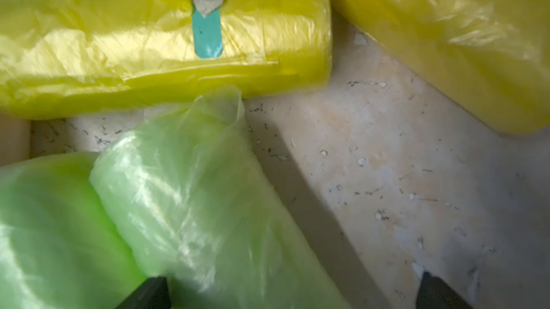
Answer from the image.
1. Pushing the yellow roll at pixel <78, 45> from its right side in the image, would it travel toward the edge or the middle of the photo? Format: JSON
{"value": "the edge"}
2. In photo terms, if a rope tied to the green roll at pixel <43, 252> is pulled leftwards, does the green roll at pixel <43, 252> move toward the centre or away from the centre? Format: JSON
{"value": "away from the centre"}
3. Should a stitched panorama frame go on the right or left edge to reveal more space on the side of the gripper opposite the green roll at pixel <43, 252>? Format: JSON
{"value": "right"}
